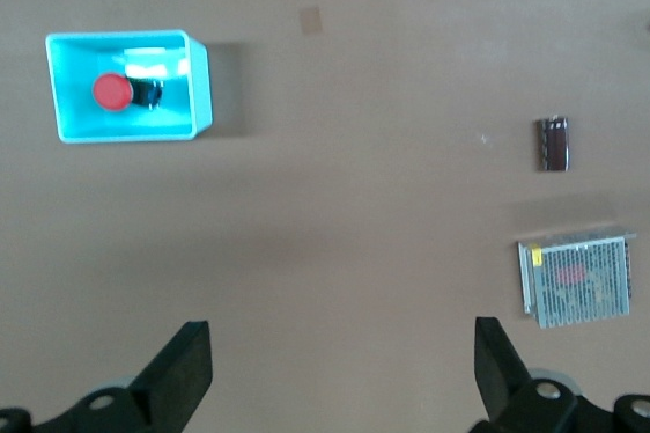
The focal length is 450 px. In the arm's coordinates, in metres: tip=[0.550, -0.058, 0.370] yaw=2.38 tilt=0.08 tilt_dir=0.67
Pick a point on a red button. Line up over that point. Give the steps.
Red button: at (111, 90)
Going straight down, the gripper lands at: (369, 158)
Error right in the picture ≈ -0.256 m
Error up in the picture ≈ 0.087 m
Picture right, in the arm's axes = (cos(yaw), sin(yaw)) = (cos(2.38), sin(2.38)) = (-0.724, 0.690)
Picture up, in the arm's axes = (-sin(yaw), cos(yaw)) = (-0.690, -0.724)
Move = error right * picture right + error up * picture up = -0.256 * (-0.724, 0.690) + 0.087 * (-0.690, -0.724) = (0.125, -0.240) m
New position = tip + move = (0.550, -0.058) + (0.125, -0.240) = (0.675, -0.298) m
Distance to move = sqrt(0.125^2 + (-0.240)^2) = 0.271 m
Lined up before moving (within 0.02 m)? 0.271 >= 0.02, so no
